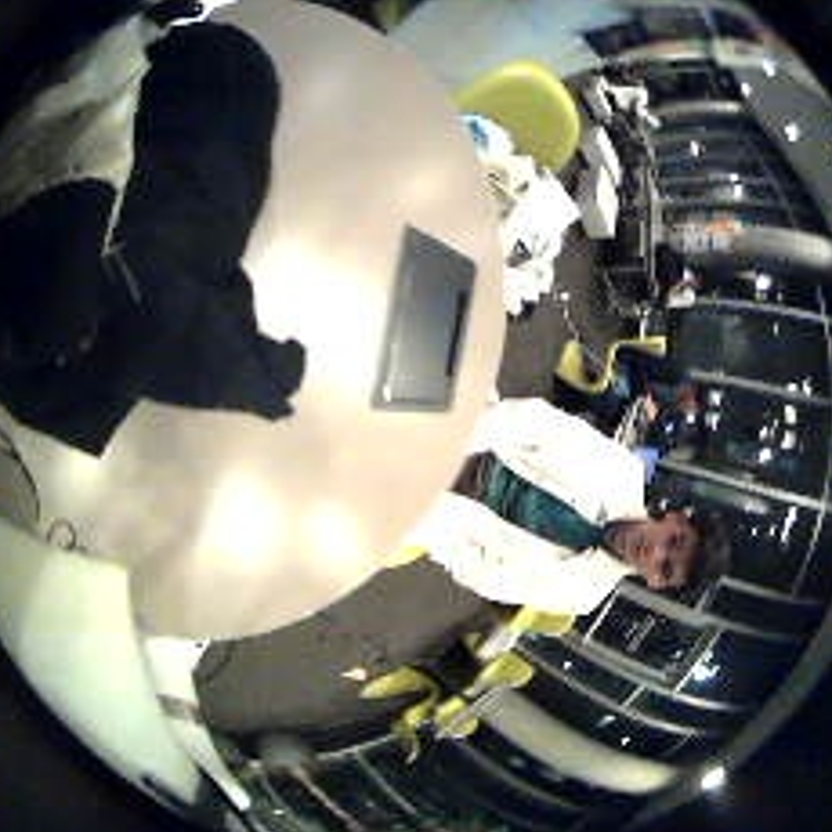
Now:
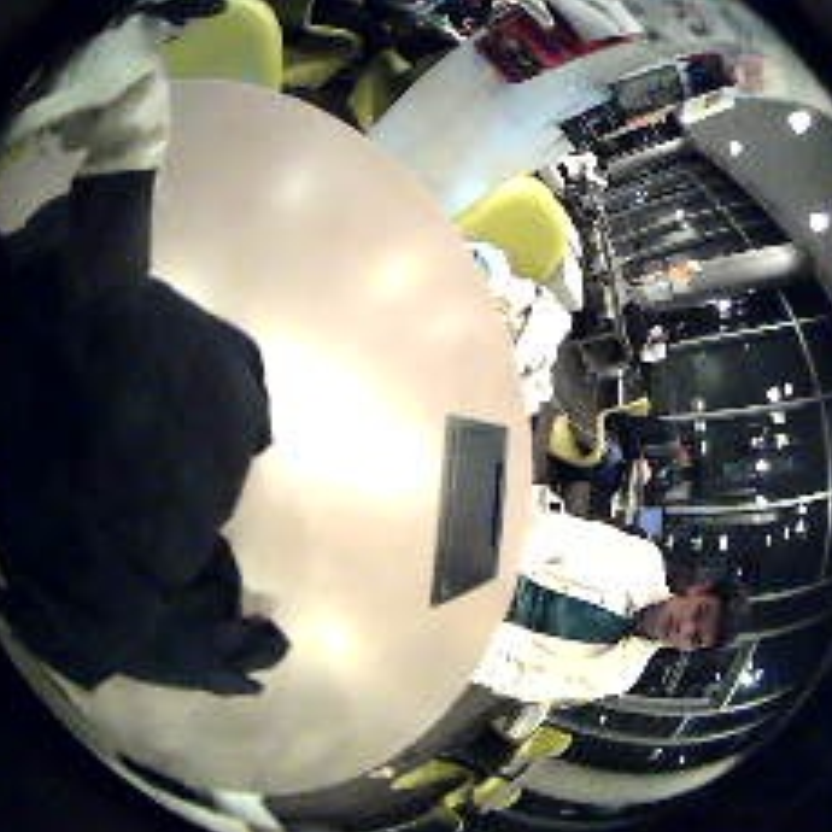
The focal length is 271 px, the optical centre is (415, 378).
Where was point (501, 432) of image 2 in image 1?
[466, 264]
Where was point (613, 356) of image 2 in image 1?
[639, 297]
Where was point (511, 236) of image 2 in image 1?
[516, 117]
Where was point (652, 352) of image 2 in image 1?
[679, 297]
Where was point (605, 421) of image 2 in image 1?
[617, 352]
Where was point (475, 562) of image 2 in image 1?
[426, 383]
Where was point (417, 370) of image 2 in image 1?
[379, 180]
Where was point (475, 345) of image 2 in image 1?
[447, 180]
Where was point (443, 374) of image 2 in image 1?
[406, 191]
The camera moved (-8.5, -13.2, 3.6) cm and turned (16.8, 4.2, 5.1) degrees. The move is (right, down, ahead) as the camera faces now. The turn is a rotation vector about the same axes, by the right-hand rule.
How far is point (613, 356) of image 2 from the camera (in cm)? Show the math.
In image 1: (639, 297)
Lens distortion: too large to triangulate
Depth ≈ 276.5 cm
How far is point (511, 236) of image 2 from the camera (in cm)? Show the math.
In image 1: (516, 117)
Lens distortion: too large to triangulate
Depth ≈ 59.9 cm
